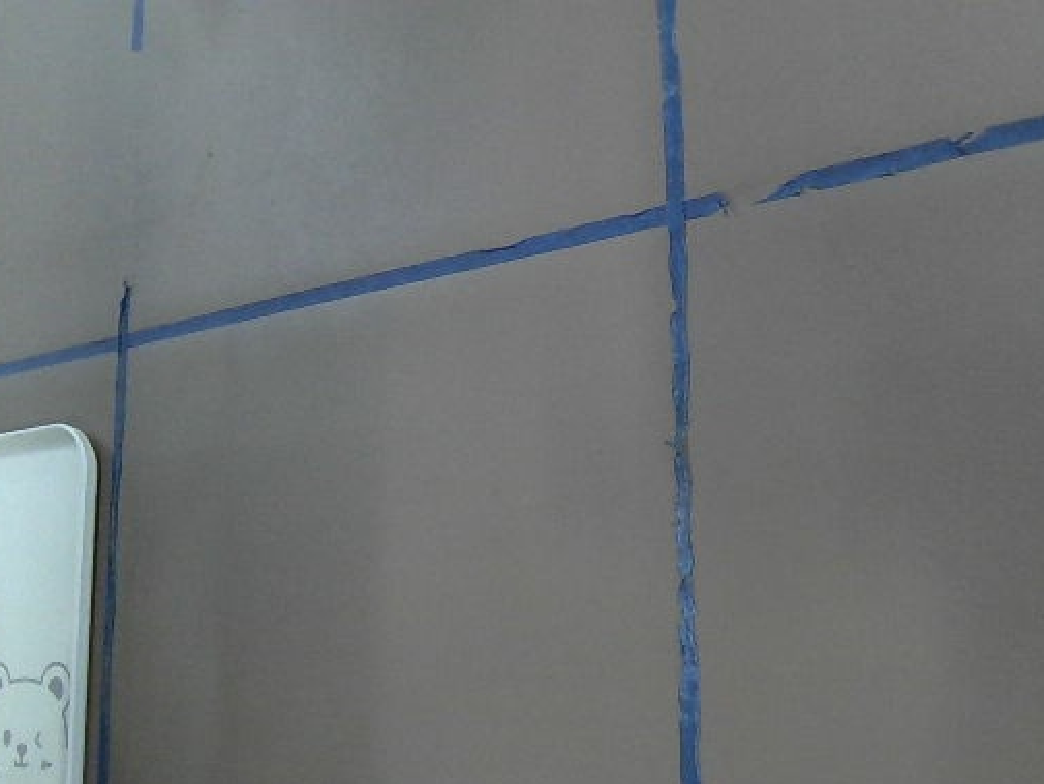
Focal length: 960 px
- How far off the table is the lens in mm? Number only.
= 394
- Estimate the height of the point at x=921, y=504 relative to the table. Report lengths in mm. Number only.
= 0
